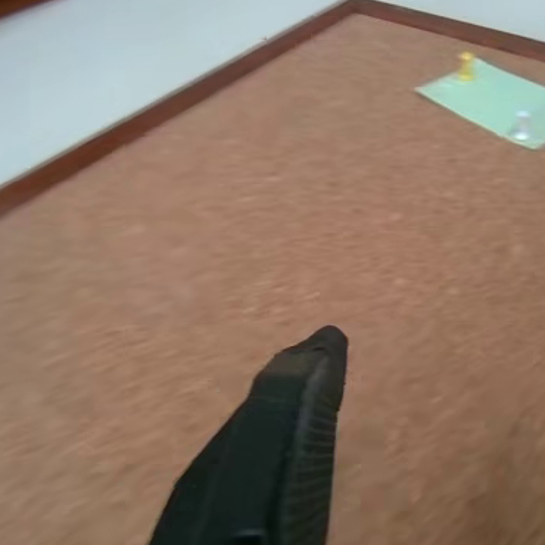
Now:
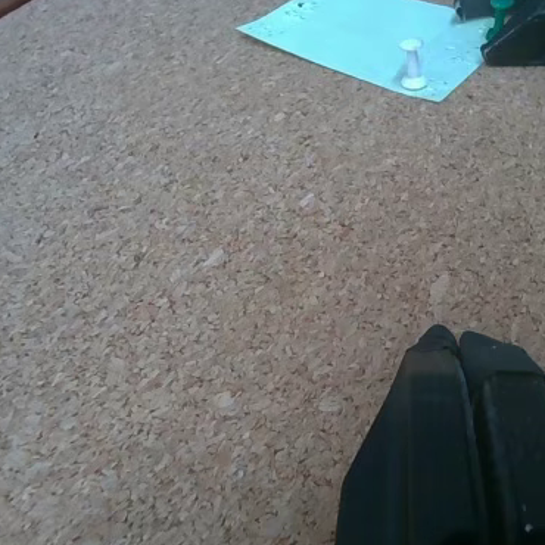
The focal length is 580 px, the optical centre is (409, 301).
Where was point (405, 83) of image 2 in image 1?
[515, 135]
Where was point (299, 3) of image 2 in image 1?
[453, 76]
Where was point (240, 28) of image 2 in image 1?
[415, 88]
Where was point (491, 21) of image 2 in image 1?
out of view
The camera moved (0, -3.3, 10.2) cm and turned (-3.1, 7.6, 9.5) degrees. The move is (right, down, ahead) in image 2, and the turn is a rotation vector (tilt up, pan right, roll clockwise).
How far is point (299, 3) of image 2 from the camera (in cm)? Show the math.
In image 1: (453, 76)
Lens distortion: small
Without the rotation = (453, 76) rotated by (3.1, -7.6, -9.5) degrees = (335, 41)
Disparity in y = 41 - 3 = 38 px
Pixels from centre = 41 - 301 = -260 px
Depth = (focal length * move down - pixels from centre * move ahead) / disparity = (580 * (-3.3) - (-260) * 10.2) / 38 = (-1914 - (-2652)) / 38 = 738 / 38 = 19.4 cm
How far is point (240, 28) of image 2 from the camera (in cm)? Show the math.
In image 1: (415, 88)
Lens distortion: small
Without the rotation = (415, 88) rotated by (3.1, -7.6, -9.5) degrees = (298, 57)
Disparity in x = 298 - 240 = 58 px
Pixels from centre = 298 - 409 = -111 px
Depth = (focal length * move right - pixels from centre * move ahead) / disparity = (580 * 0 - (-111) * 10.2) / 58 = (0 - (-1132.2)) / 58 = 1132.2 / 58 = 19.5 cm
